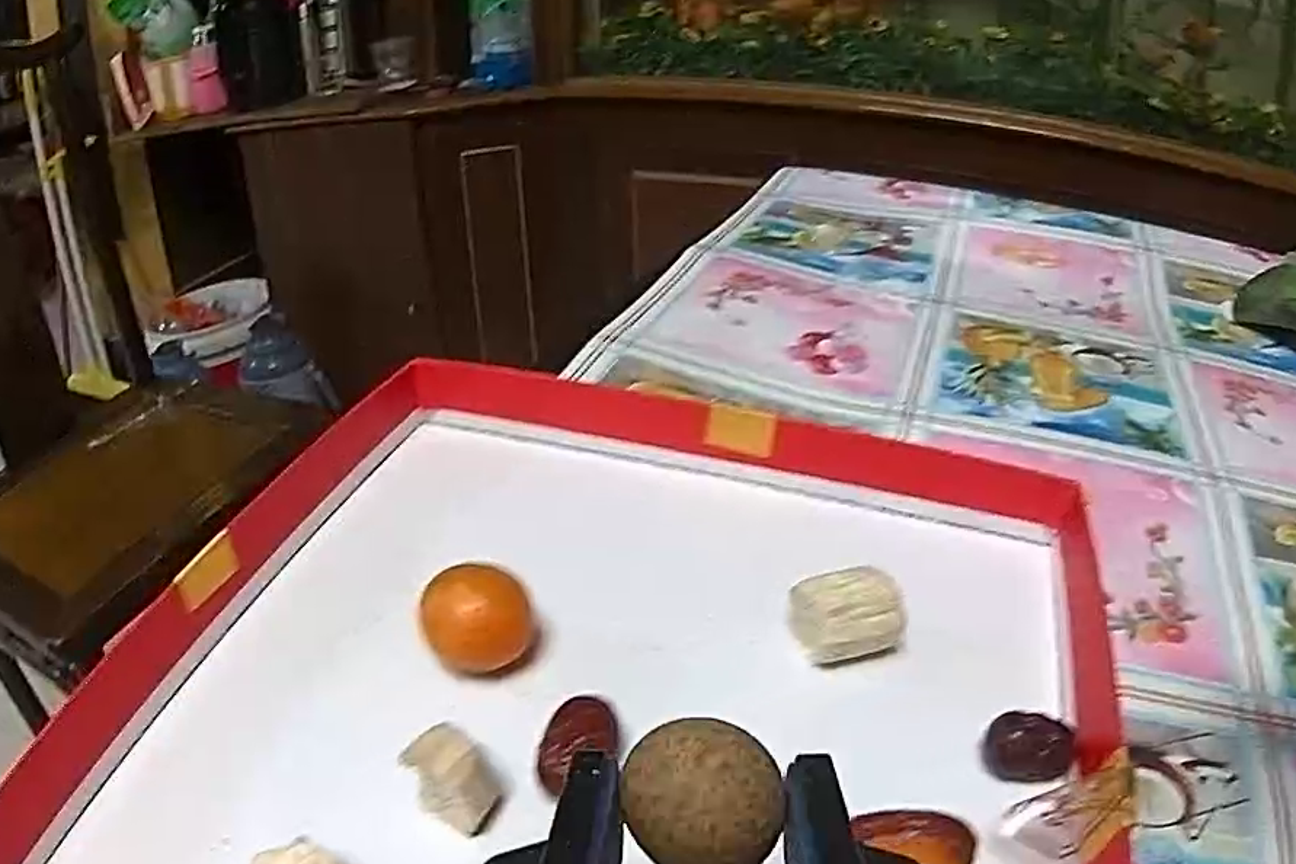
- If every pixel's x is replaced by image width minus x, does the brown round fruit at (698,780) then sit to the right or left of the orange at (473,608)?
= left
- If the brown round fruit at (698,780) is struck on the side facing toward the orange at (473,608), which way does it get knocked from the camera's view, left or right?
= right
